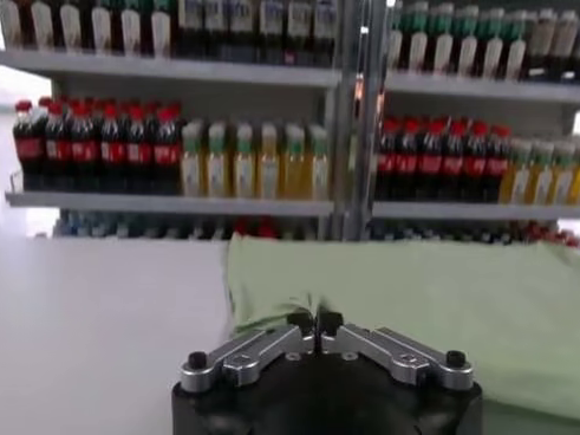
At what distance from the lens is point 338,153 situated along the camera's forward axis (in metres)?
1.085

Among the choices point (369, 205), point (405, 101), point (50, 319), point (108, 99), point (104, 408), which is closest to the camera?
point (104, 408)

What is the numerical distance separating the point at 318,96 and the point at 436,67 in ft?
1.446

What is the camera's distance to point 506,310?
42.0cm

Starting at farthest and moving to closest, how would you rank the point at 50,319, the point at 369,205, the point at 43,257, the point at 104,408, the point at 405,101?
the point at 405,101
the point at 369,205
the point at 43,257
the point at 50,319
the point at 104,408

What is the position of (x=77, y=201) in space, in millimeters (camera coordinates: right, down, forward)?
(-576, -43, 1049)

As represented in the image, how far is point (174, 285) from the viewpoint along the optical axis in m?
0.444

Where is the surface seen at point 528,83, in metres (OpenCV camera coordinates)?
(0.676, -0.379, 1.102)

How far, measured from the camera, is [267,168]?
1.099m

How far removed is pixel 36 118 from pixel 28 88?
0.681 metres

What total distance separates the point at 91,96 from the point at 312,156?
0.802m

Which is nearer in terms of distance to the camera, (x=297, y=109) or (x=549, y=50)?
(x=549, y=50)

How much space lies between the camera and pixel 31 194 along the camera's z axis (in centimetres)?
103.7

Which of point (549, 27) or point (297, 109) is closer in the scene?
point (549, 27)

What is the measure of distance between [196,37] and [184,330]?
0.895 meters

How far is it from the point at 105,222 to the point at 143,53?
1.770ft

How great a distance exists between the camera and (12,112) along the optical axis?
1572 millimetres

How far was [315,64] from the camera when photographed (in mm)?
1084

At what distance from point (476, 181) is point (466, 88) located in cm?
27.7

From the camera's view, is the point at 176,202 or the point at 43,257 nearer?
the point at 43,257

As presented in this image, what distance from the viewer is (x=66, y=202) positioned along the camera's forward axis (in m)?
1.049

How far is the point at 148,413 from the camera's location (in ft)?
0.876

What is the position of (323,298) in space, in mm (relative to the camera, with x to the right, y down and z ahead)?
(35, 86, 414)
